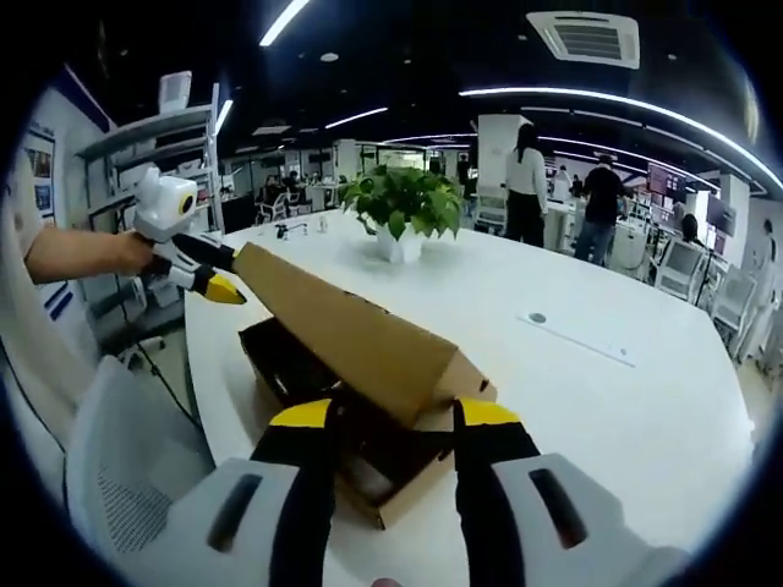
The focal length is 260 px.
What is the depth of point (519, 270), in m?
0.722
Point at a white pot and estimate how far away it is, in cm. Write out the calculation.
Position in the image: (406, 250)
Edge pixels: (379, 245), (422, 241)
Span in the image = sqrt((422 - 379)^2 + (245 - 241)^2) = 43 px
Physical span: about 13.8 cm
Depth = focal length * physical span / span in the image = 260 * 13.8 / 43 = 83.4 cm
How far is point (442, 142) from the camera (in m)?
5.516
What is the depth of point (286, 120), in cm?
467.0
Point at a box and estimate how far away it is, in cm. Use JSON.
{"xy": [327, 345], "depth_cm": 13.4}
